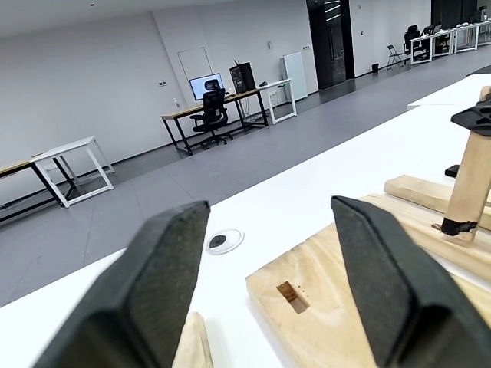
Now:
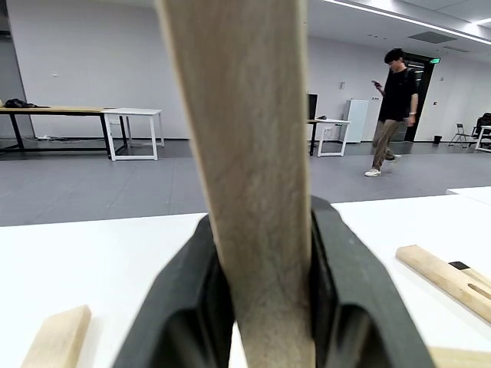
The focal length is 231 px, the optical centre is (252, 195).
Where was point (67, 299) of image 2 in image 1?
out of view
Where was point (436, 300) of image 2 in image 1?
hidden
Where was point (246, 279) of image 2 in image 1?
moved
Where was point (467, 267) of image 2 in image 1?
[459, 176]
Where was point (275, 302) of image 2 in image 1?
moved
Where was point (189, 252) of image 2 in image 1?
on the gripper
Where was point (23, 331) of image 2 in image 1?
out of view
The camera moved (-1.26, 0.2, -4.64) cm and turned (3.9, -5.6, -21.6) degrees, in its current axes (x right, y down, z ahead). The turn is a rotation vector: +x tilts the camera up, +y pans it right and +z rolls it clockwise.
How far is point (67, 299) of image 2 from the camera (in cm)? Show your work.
Same point in image 1: out of view, so can't triangulate
Depth ≈ 26.4 cm
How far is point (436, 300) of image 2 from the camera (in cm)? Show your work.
Same point in image 1: hidden, so can't triangulate
Depth ≈ 28.6 cm
